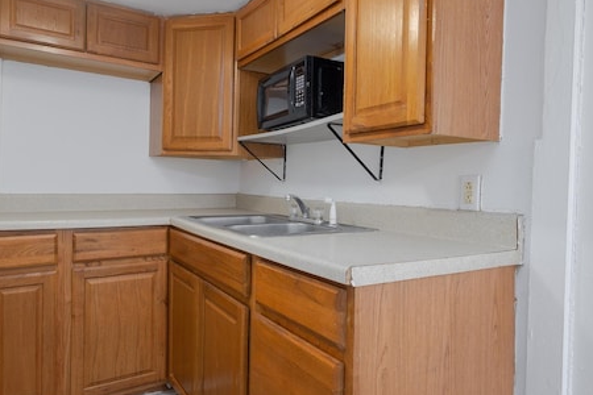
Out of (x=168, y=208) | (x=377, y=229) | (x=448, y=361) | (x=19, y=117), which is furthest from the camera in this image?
(x=168, y=208)

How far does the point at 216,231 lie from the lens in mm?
1572

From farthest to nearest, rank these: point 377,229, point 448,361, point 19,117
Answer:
point 19,117 → point 377,229 → point 448,361

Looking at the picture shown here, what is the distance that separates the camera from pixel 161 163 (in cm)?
265

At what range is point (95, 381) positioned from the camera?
1928 millimetres

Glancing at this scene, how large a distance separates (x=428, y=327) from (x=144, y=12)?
87.7 inches

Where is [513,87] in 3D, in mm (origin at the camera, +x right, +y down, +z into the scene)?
(670, -342, 1254)

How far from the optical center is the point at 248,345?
1.35 m

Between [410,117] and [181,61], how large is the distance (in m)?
1.64

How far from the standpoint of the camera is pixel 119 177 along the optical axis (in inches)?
99.1

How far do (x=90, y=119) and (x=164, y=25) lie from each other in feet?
2.35

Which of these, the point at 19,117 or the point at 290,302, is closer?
the point at 290,302

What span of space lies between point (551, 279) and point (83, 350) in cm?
193

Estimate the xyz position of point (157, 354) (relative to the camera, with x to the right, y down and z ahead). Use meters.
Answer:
(-0.71, 0.80, 2.07)

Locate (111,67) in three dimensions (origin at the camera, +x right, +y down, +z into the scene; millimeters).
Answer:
(-1070, -751, 2300)

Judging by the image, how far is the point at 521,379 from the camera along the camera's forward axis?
123 cm

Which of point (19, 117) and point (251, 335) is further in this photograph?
point (19, 117)

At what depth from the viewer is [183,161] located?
272 centimetres

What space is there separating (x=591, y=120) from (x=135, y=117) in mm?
2352

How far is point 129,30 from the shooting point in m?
2.24

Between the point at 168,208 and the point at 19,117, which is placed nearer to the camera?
the point at 19,117

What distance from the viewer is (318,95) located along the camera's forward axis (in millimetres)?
1651

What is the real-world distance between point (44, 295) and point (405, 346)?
162 centimetres
